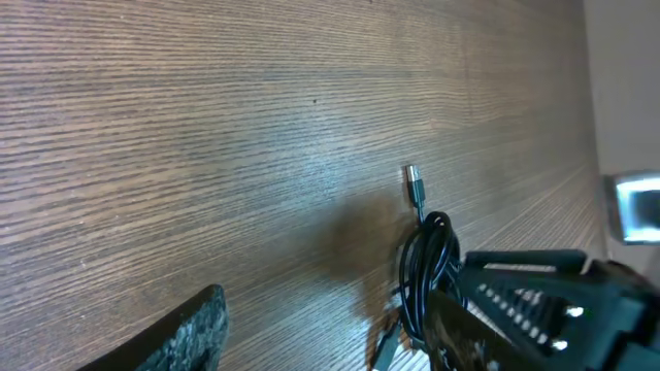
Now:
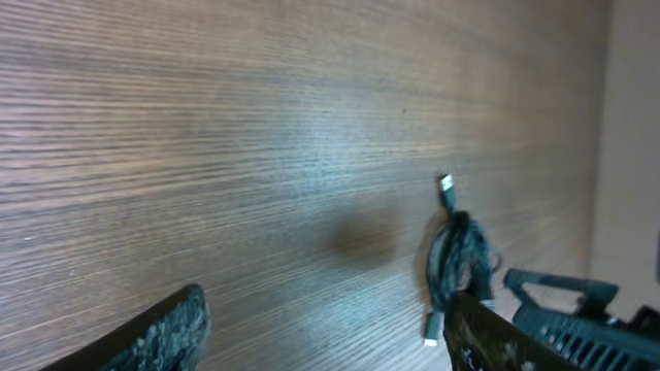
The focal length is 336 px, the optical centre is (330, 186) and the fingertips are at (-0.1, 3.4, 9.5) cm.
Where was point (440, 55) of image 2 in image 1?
[358, 24]
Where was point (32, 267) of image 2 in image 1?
out of view
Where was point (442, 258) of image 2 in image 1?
[416, 270]
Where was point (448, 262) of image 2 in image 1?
[420, 276]
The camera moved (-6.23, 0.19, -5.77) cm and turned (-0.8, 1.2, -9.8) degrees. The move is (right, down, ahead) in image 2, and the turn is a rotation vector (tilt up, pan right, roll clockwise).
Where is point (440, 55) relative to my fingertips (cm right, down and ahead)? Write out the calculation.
In image 1: (358, 24)
Lens distortion: small
Corrected for the turn = (358, 24) rotated by (0.8, -1.2, 9.8) degrees = (379, 25)
Parallax in x = 379 − 440 = -61 px
Pixels from centre = 379 − 330 = 49 px
Depth = (focal length × move right − pixels from centre × move ahead) / parallax = (336 × (-6.23) − 49 × (-5.77)) / (-61) = (-2093.28 − (-282.73)) / (-61) = -1810.55 / (-61) = 29.7 cm
Right of the camera = (x − centre x) × depth / focal length = (440 − 330) × 29.7 / 336 = 9.7 cm
Down from the camera = (y − centre y) × depth / focal length = (55 − 186) × 29.7 / 336 = -11.6 cm
From the fingertips = (right, down, depth) − fingertips = (9.7, -11.6, 29.7) − (-0.1, 3.4, 9.5) = (9.8, -15.0, 20.2) cm
Would closing now pinch that exact spot? no
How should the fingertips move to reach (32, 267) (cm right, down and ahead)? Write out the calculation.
In image 1: out of view, so can't triangulate
Depth by eye ≈ 12.7 cm
Right of the camera = (x − centre x) × depth / focal length = (32 − 330) × 12.7 / 336 = -11.3 cm
Down from the camera = (y − centre y) × depth / focal length = (267 − 186) × 12.7 / 336 = 3.1 cm
From the fingertips = (right, down, depth) − fingertips = (-11.3, 3.1, 12.7) − (-0.1, 3.4, 9.5) = (-11.2, -0.3, 3.2) cm
Would closing now pinch that exact spot? no
